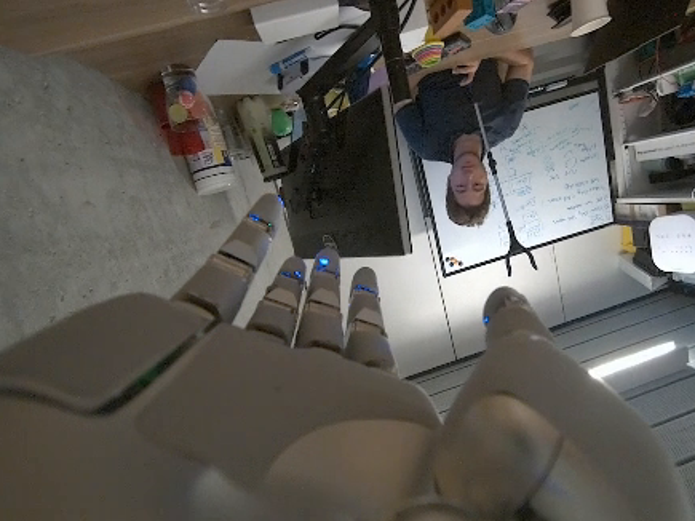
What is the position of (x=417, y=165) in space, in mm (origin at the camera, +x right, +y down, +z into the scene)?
(422, -515, 2045)

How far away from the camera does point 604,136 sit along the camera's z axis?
6.549ft

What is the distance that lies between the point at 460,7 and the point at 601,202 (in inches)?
76.15

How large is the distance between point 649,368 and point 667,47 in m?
1.604

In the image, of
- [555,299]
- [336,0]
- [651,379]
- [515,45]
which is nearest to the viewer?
[336,0]

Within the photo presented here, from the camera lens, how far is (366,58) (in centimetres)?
70.5

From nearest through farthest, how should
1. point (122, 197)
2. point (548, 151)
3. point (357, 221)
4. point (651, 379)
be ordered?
point (122, 197) → point (357, 221) → point (651, 379) → point (548, 151)

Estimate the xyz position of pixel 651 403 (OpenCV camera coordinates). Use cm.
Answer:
(147.9, 64.4, 153.5)

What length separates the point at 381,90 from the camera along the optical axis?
2.679 feet

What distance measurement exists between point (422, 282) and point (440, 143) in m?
1.080

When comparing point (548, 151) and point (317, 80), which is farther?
point (548, 151)

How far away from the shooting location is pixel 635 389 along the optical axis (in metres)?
1.652

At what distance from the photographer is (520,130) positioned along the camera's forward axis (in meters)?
1.989

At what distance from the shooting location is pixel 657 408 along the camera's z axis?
1.498m

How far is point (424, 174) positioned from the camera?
204.2 centimetres

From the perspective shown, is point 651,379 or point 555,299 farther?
point 555,299

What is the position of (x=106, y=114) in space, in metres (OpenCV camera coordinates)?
(-0.434, -0.247, 0.717)

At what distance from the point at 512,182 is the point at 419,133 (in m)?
0.869

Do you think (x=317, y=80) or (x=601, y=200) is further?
(x=601, y=200)

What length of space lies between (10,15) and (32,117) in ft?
0.390

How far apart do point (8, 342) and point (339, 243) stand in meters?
0.730

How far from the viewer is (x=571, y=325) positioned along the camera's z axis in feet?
7.816

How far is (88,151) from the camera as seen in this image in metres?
0.637
